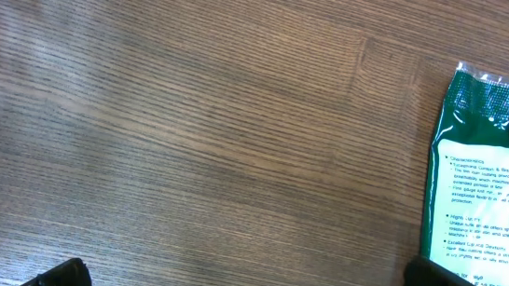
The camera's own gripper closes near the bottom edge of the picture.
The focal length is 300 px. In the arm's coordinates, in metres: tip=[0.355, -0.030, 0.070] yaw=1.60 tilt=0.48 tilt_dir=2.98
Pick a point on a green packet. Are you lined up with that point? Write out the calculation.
Green packet: pixel (482, 234)
Spot straight below the gripper: (231, 227)
Error right in the picture ≈ 0.147 m
Error up in the picture ≈ -0.002 m
Picture right, in the arm's axes = (cos(yaw), sin(yaw)) = (cos(1.60), sin(1.60)) = (-0.029, 1.000)
Picture up, in the arm's axes = (-sin(yaw), cos(yaw)) = (-1.000, -0.029)
Move = error right × picture right + error up × picture up = 0.147 × (-0.029, 1.000) + (-0.002) × (-1.000, -0.029) = (-0.002, 0.147) m
New position = tip + move = (0.355, -0.030) + (-0.002, 0.147) = (0.353, 0.117) m
Distance to move = √((-0.002)² + 0.147²) = 0.147 m
Lined up (within 0.02 m)? 0.147 ≥ 0.02, so no
